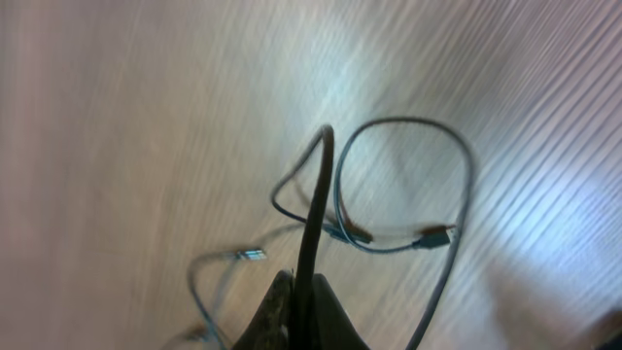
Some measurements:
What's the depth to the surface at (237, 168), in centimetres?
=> 34.7cm
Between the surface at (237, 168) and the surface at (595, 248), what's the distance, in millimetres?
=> 358mm
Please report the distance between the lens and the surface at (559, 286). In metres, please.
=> 0.309m
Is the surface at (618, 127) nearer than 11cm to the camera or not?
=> no
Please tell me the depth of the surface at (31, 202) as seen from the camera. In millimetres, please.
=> 434mm
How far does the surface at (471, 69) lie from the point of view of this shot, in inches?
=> 10.6in
